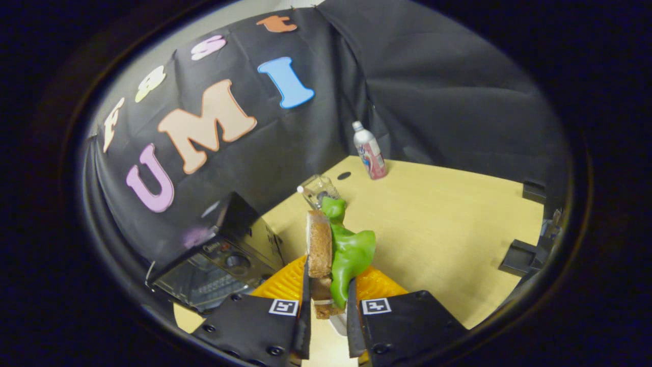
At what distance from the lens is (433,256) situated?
18.5cm

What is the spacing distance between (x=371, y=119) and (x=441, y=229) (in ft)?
2.55

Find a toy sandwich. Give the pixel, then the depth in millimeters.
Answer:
(333, 255), 107 millimeters

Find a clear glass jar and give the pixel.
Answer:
[319,190]

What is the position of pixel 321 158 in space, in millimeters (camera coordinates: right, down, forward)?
(-37, -156, 703)

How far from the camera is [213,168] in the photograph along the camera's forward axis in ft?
1.69

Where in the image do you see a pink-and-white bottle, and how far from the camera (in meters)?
(371, 152), 0.411 meters

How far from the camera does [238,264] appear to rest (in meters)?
0.18

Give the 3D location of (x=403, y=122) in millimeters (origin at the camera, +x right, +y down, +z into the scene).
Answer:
(378, -398, 736)

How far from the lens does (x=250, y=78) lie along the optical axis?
464mm

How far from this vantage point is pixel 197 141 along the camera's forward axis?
0.45 metres

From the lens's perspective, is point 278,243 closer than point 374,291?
No

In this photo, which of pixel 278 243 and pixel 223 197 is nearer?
pixel 278 243

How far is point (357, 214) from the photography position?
34.1 centimetres

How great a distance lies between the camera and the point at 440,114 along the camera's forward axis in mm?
547

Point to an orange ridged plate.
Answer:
(285, 283)

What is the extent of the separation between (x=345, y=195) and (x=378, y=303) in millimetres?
372

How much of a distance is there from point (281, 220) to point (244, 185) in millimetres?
233

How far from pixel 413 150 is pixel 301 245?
2.600 ft

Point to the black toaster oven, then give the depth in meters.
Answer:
[224, 255], 0.167 meters

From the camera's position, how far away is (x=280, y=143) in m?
0.61

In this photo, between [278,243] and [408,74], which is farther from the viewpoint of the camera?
[408,74]

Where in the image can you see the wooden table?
(448, 224)
